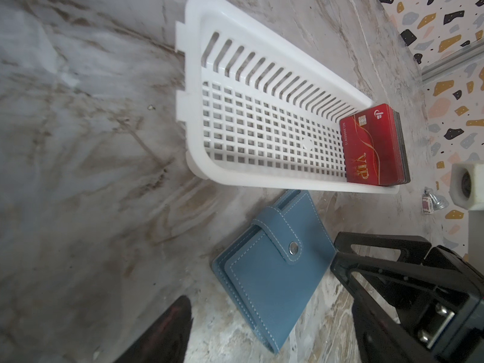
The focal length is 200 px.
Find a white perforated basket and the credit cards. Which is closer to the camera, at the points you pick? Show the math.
White perforated basket: at (268, 126), depth ≈ 18.4 cm
Credit cards: at (372, 144), depth ≈ 24.0 cm
Depths: 18.4 < 24.0
Closer: white perforated basket
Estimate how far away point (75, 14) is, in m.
0.110
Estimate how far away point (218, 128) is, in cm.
15.5
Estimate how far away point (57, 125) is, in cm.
10.0
